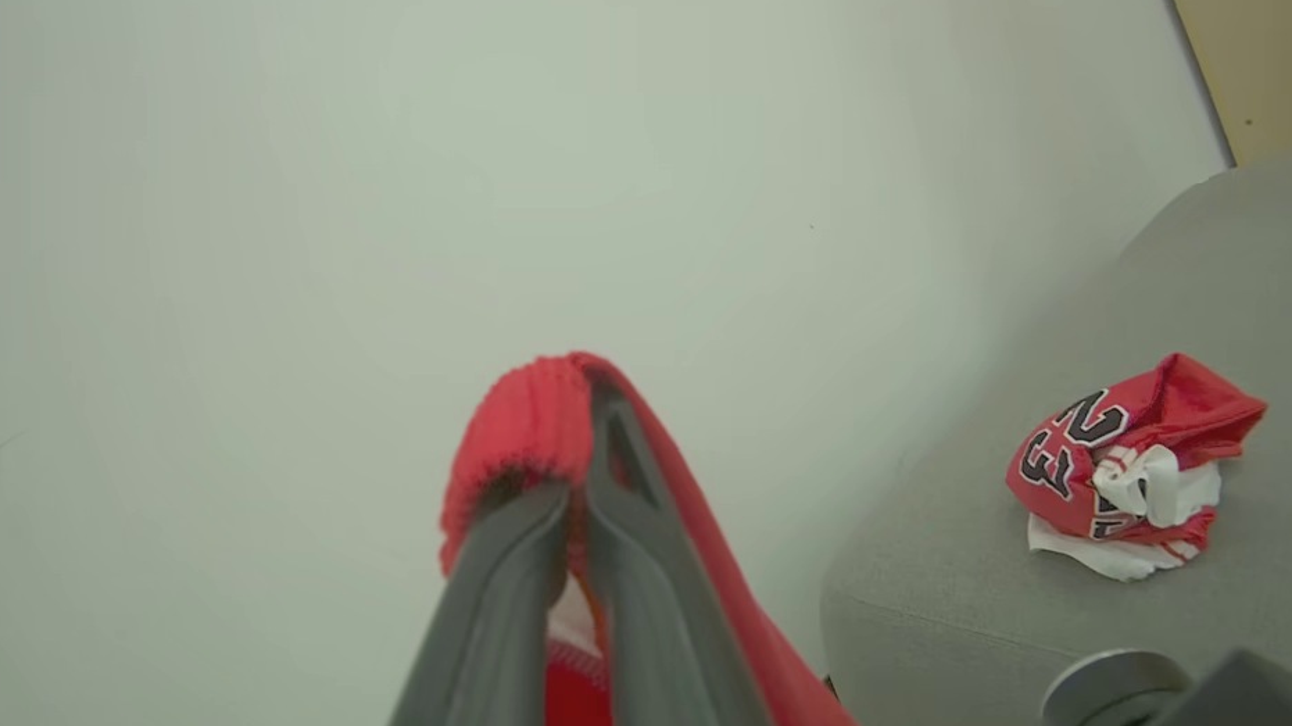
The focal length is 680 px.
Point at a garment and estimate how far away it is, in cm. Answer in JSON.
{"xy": [1115, 478], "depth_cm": 47.6}
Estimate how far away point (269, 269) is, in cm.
74.6
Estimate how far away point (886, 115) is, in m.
1.13
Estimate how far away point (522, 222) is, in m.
0.86
